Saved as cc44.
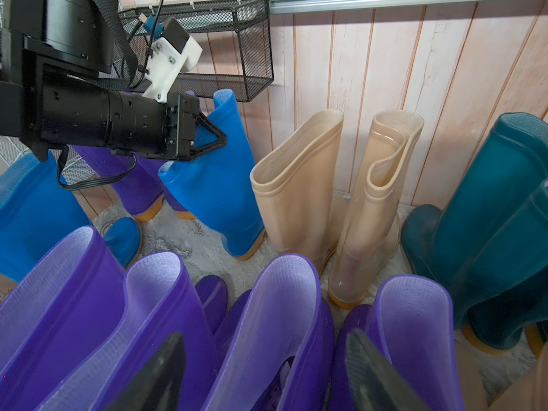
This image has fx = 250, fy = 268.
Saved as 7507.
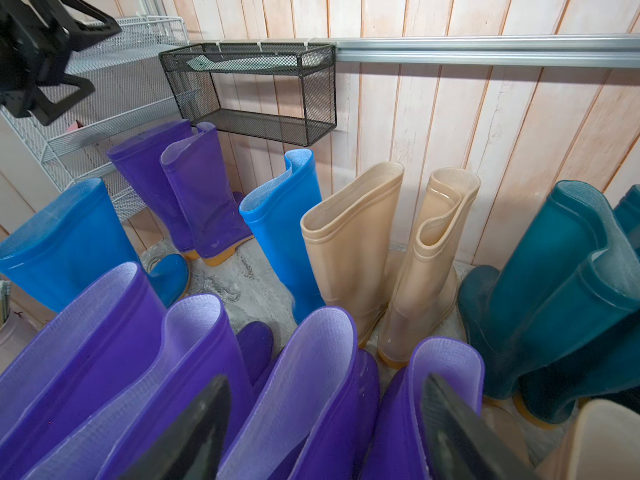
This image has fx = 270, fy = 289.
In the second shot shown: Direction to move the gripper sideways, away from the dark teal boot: left.
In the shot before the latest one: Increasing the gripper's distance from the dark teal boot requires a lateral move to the left.
